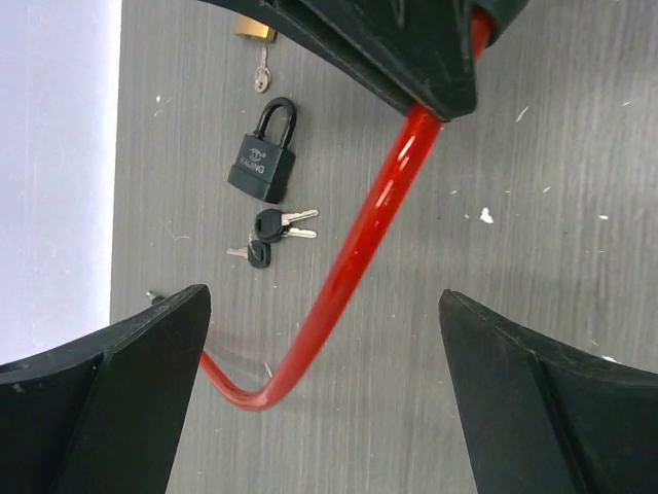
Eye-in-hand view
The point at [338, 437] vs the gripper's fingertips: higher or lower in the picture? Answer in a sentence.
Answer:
The point at [338, 437] is lower in the picture.
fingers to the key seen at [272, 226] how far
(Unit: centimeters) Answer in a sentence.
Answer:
Right now, the key seen at [272, 226] is 21.5 centimeters from the gripper tips.
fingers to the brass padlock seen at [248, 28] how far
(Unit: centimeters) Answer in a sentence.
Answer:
Right now, the brass padlock seen at [248, 28] is 31.6 centimeters from the gripper tips.
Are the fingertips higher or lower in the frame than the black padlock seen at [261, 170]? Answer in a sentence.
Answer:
In the frame, the fingertips appear lower than the black padlock seen at [261, 170].
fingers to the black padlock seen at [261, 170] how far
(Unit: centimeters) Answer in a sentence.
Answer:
Right now, the black padlock seen at [261, 170] is 22.1 centimeters from the gripper tips.
